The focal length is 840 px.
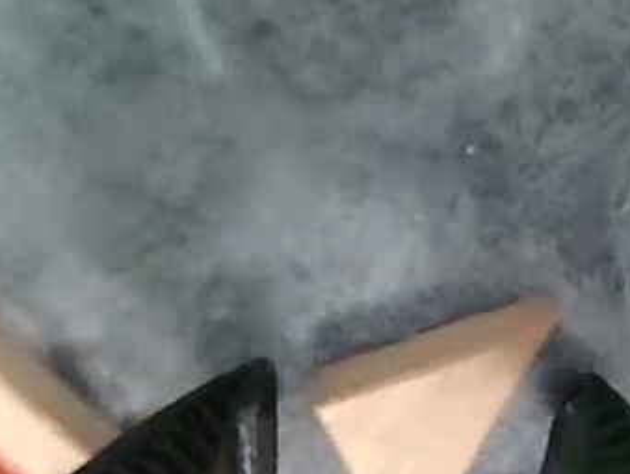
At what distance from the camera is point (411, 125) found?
0.108m

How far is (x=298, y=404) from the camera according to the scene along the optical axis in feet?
0.424

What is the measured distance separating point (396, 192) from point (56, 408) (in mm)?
57

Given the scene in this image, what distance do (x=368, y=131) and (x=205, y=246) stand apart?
0.028 m

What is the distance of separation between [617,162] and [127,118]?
0.208 ft

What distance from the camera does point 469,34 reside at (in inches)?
4.02

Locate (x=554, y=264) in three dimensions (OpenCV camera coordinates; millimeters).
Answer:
(33, 4, 116)

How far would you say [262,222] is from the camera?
0.378 ft

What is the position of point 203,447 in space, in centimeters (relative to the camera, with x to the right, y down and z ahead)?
(-1.4, 2.6, 10.5)

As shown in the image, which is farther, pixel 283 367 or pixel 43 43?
pixel 283 367

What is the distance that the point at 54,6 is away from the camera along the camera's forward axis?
0.103 meters

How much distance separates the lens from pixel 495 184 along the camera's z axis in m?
0.111

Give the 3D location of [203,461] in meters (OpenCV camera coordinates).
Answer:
(-0.014, 0.028, 0.103)

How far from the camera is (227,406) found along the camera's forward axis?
111mm

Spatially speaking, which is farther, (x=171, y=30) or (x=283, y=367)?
(x=283, y=367)

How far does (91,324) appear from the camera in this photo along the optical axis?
0.407 feet

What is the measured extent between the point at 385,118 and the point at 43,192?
0.156 feet

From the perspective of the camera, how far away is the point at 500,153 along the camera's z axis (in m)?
0.109

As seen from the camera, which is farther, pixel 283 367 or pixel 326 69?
pixel 283 367

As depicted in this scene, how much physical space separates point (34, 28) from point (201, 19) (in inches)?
0.83
